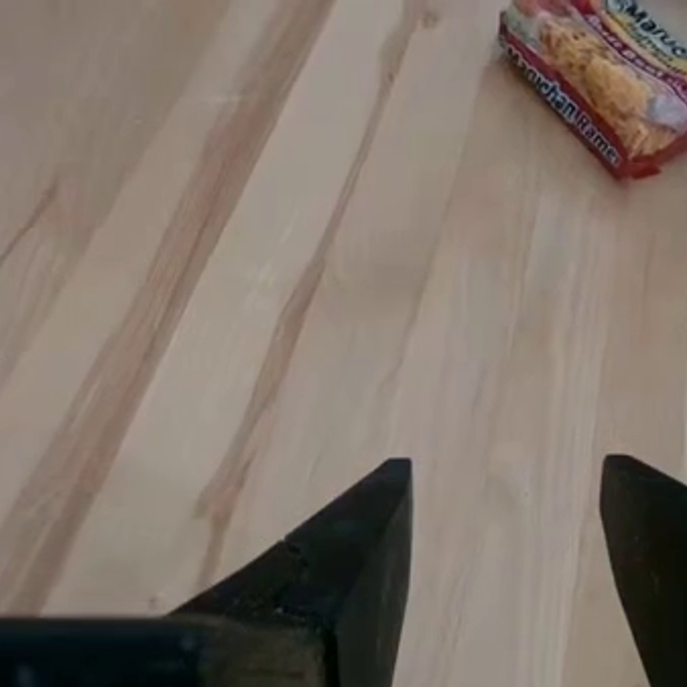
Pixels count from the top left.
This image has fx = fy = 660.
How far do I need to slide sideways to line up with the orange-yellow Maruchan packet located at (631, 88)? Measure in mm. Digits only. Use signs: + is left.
-89
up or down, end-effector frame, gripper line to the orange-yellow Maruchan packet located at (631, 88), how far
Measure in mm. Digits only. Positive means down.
-73
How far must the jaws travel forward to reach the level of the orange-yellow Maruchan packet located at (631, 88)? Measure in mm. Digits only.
284
